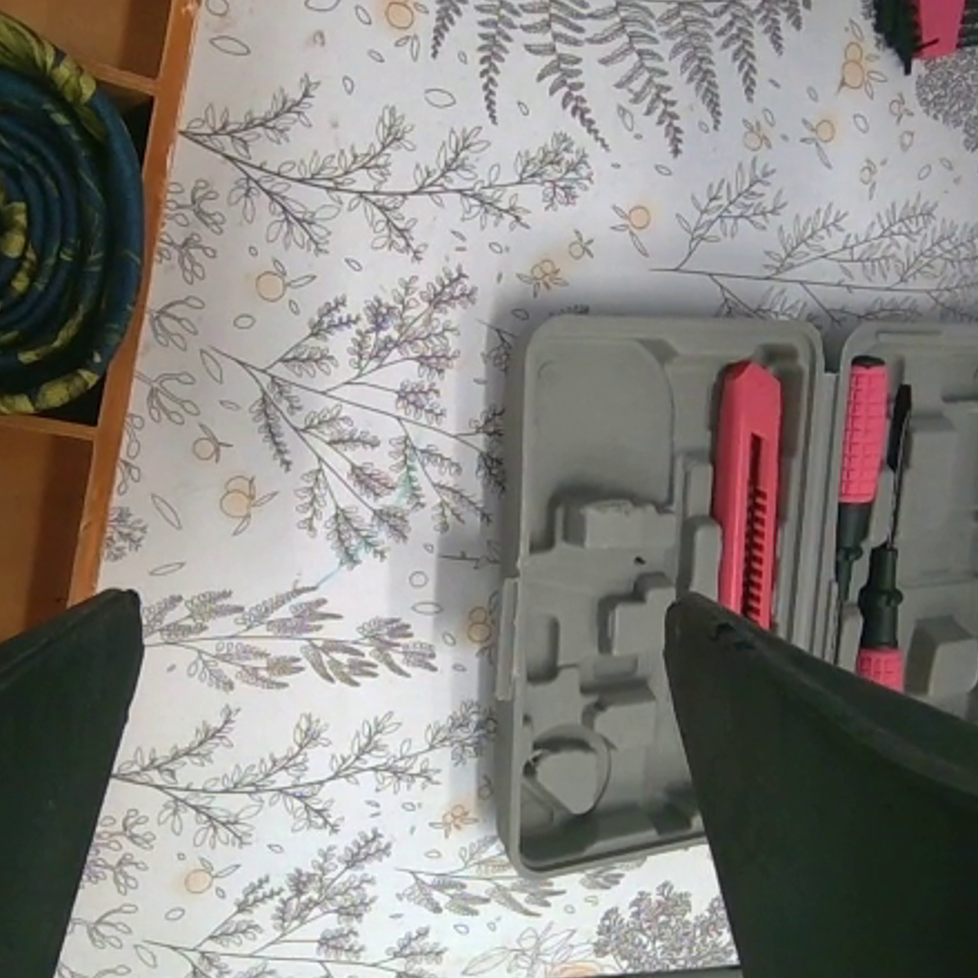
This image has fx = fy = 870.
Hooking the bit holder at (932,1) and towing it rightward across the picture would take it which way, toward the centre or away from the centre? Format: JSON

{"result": "away from the centre"}

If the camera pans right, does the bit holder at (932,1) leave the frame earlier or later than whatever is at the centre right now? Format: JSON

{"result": "later"}

